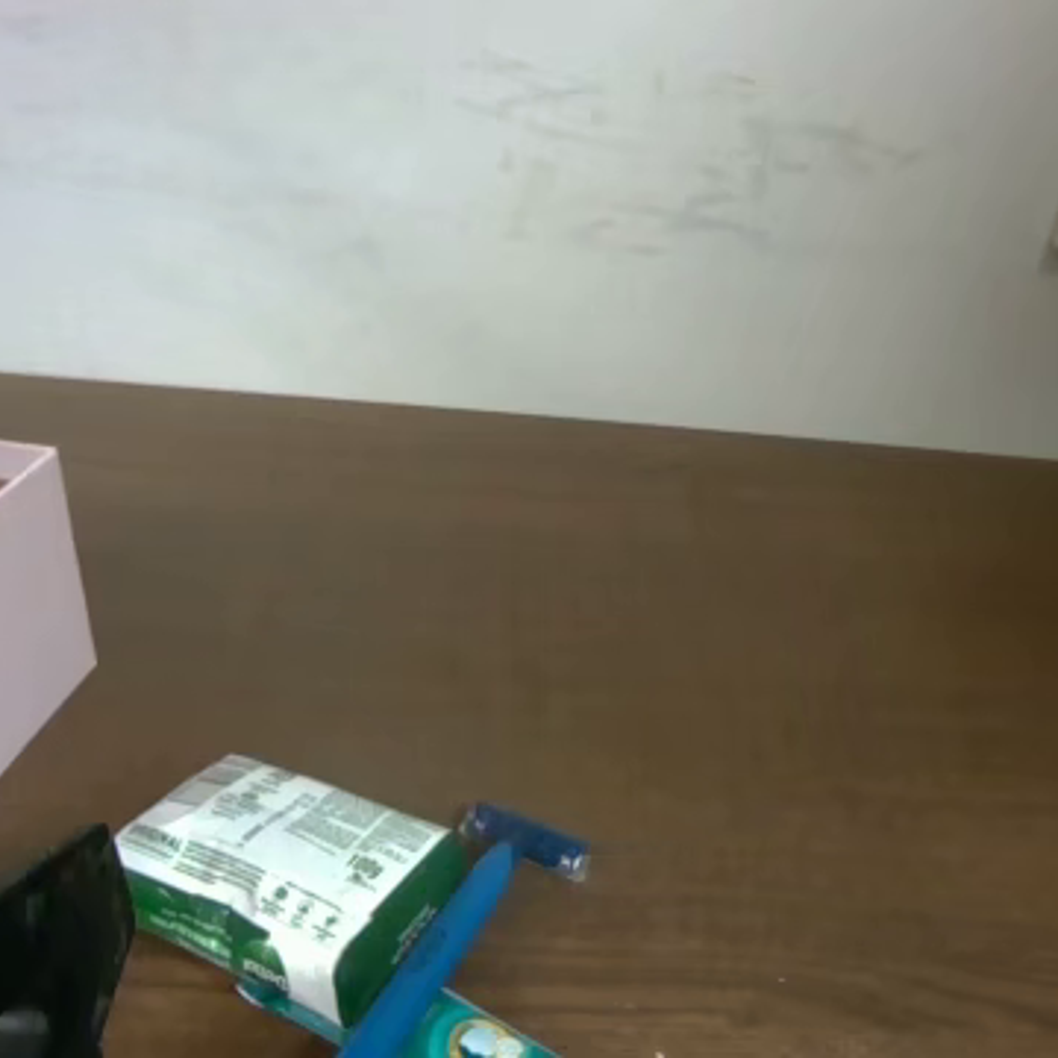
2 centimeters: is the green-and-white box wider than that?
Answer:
Yep
